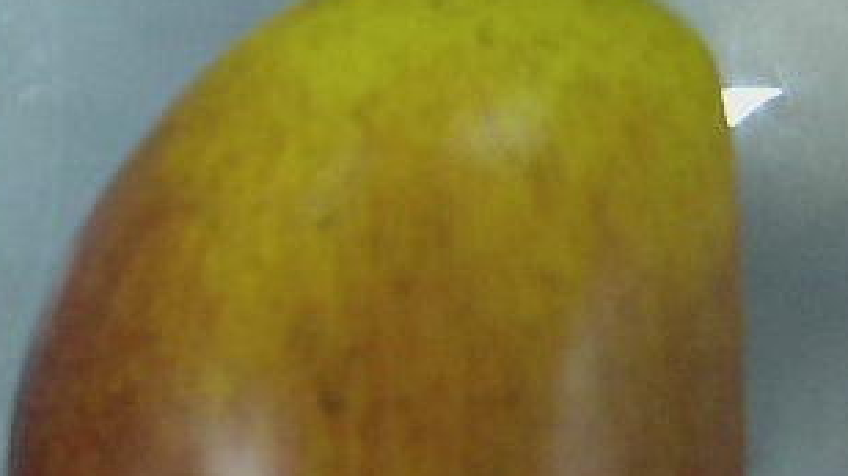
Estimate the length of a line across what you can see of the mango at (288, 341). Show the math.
Real span ≈ 7.6 cm
Endpoints: (39, 341), (739, 341)
Span in pixels = 739 - 39 = 700 px
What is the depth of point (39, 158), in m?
0.213
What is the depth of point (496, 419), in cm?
11.8
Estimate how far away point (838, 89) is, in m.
0.202
